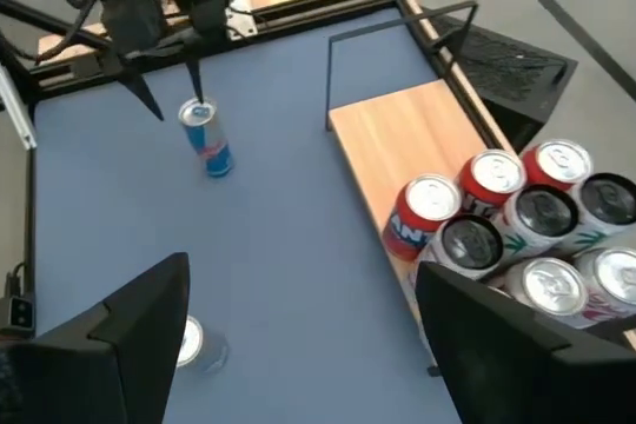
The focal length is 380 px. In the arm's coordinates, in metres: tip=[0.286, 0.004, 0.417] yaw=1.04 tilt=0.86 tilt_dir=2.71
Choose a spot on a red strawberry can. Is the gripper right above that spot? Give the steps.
Red strawberry can: at (557, 160)
Going straight down, the gripper lands at: (317, 388)
Error right in the picture ≈ 0.252 m
Error up in the picture ≈ 0.194 m
Picture right, in the arm's axes = (cos(yaw), sin(yaw)) = (cos(1.04), sin(1.04)) = (0.506, 0.862)
Picture up, in the arm's axes = (-sin(yaw), cos(yaw)) = (-0.862, 0.506)
Move = error right × picture right + error up × picture up = 0.252 × (0.506, 0.862) + 0.194 × (-0.862, 0.506) = (-0.040, 0.315) m
Target = tip + move = (0.286, 0.004) + (-0.040, 0.315) = (0.246, 0.319) m
Length of the move = √((-0.040)² + 0.315²) = 0.318 m
Lined up (within 0.02 m)? 0.318 ≥ 0.02, so no
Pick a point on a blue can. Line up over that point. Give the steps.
Blue can: at (199, 119)
Going straight down, the gripper lands at: (317, 388)
Error right in the picture ≈ -0.141 m
Error up in the picture ≈ 0.323 m
Picture right, in the arm's axes = (cos(yaw), sin(yaw)) = (cos(1.04), sin(1.04)) = (0.506, 0.862)
Picture up, in the arm's axes = (-sin(yaw), cos(yaw)) = (-0.862, 0.506)
Move = error right × picture right + error up × picture up = -0.141 × (0.506, 0.862) + 0.323 × (-0.862, 0.506) = (-0.350, 0.042) m
Target = tip + move = (0.286, 0.004) + (-0.350, 0.042) = (-0.064, 0.046) m
Length of the move = √((-0.350)² + 0.042²) = 0.353 m
Lined up before moving (within 0.02 m)? 0.353 ≥ 0.02, so no
